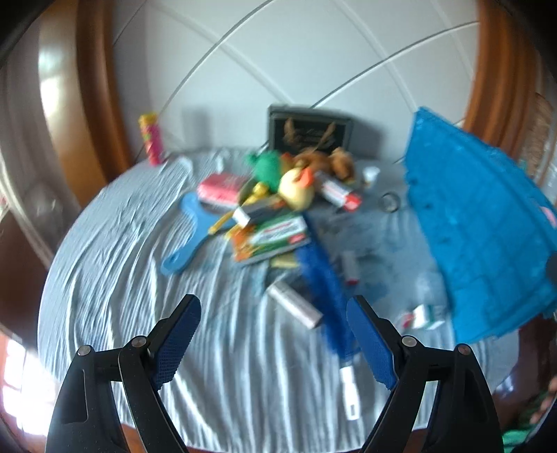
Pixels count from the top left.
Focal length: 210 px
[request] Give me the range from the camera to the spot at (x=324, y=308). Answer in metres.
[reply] It's 0.332 metres away.
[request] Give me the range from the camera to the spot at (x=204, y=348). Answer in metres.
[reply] It's 0.296 metres away.
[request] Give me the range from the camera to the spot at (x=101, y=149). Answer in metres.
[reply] It's 0.627 metres away.
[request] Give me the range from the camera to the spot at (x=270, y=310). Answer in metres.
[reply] It's 0.350 metres away.
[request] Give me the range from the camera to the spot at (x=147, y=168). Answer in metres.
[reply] It's 0.691 metres away.
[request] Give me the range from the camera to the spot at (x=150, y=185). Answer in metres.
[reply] It's 0.610 metres away.
